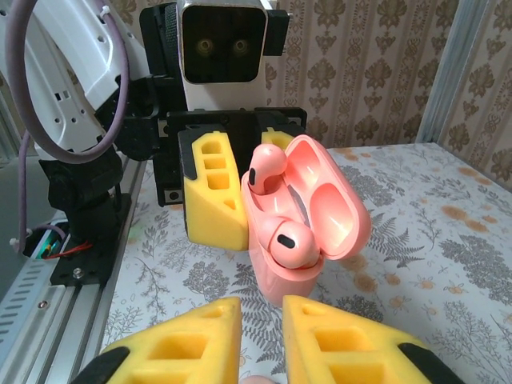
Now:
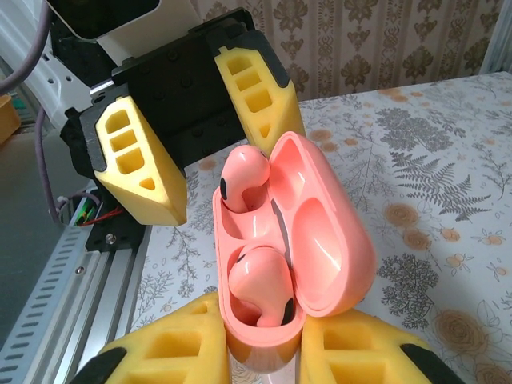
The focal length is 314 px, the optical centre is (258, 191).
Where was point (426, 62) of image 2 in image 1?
[373, 128]
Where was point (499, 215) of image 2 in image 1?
[430, 264]
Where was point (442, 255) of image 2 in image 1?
[386, 297]
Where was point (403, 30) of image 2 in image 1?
[355, 101]
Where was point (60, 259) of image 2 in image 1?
[20, 293]
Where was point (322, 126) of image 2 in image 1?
hidden
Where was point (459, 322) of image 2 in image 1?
hidden
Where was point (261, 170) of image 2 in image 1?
moved
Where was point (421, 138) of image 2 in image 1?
[369, 193]
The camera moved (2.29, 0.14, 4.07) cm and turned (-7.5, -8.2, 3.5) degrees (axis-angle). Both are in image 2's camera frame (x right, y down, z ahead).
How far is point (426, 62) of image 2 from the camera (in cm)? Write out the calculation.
Match in image 1: (373, 128)
Lens distortion: small
Corrected for the turn = (373, 128) rotated by (7.5, 8.2, -3.5) degrees = (427, 69)
Shift in y = 69 - 62 = 7 px, too small to triangulate
Estimated depth ~ 70.4 cm
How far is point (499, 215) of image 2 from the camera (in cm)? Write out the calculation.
Match in image 1: (430, 264)
Lens distortion: small
Corrected for the turn = (430, 264) rotated by (7.5, 8.2, -3.5) degrees = (493, 214)
Shift in x = 493 - 499 = -6 px, too small to triangulate
Estimated depth ~ 36.7 cm
